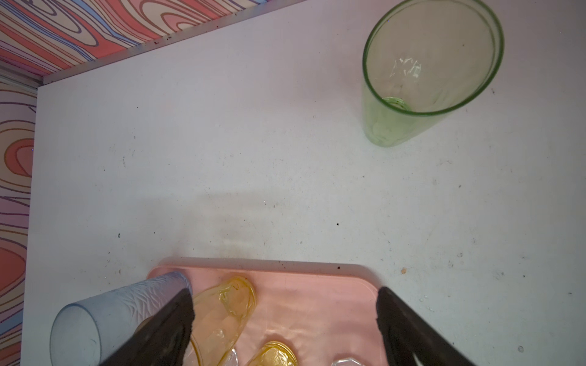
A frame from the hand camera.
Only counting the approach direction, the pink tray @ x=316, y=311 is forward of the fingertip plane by 11.7cm.
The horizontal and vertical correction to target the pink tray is 4.5cm right and 18.7cm down.
